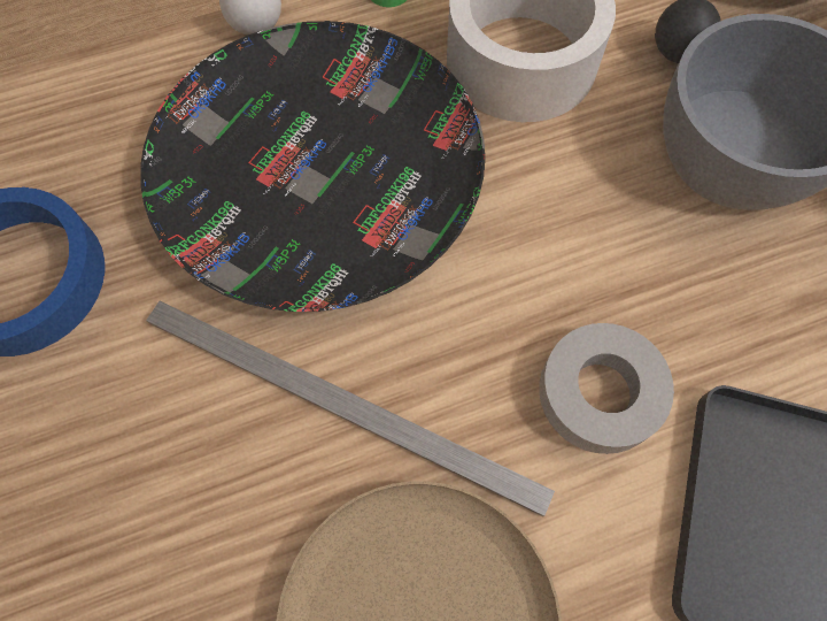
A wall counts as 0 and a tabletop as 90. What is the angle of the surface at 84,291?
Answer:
0 degrees
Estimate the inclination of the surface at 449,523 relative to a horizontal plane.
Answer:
0 degrees
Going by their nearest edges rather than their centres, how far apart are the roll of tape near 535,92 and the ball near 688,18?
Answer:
3.5 cm
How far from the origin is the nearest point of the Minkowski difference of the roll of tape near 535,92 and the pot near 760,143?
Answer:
4.4 cm
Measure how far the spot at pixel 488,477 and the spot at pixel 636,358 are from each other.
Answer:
10.0 cm
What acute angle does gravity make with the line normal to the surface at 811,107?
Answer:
71 degrees
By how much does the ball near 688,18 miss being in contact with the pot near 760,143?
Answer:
1.1 cm
